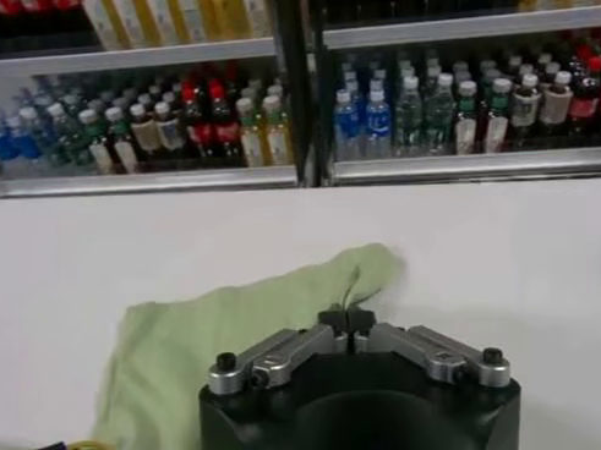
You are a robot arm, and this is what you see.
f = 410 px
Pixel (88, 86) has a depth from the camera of 125.4 cm.
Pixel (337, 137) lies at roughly 103.4 cm from the camera.
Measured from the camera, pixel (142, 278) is 27.6 cm away.
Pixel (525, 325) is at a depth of 20.3 cm.
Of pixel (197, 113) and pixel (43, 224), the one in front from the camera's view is pixel (43, 224).
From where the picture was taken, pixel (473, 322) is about 21.1 cm away.
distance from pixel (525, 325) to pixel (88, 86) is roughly 136.6 cm
